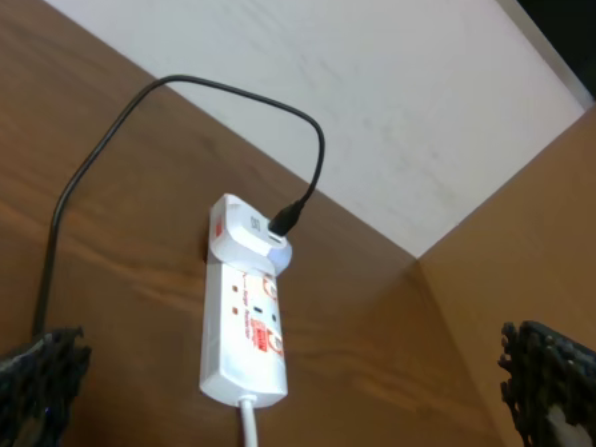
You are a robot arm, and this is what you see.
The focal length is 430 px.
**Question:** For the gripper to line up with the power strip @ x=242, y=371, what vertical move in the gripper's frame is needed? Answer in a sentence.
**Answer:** Nudge it 0.145 m down.

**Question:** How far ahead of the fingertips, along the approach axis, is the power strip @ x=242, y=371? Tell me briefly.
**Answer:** About 0.141 m.

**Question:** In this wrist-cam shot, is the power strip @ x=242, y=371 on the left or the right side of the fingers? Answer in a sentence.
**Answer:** For the power strip @ x=242, y=371, it's left.

